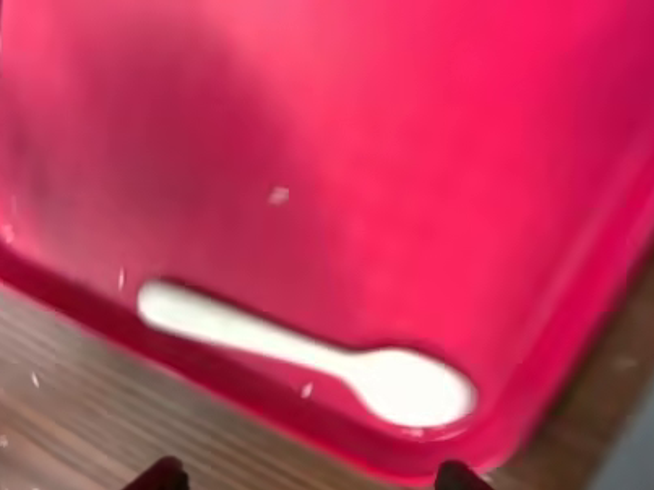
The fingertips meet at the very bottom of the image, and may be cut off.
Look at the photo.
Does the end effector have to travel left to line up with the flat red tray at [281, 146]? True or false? True
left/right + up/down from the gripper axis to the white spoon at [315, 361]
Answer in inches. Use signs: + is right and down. 0.1, 2.2
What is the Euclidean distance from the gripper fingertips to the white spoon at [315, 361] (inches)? 5.6
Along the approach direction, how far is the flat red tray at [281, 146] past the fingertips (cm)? 15.4
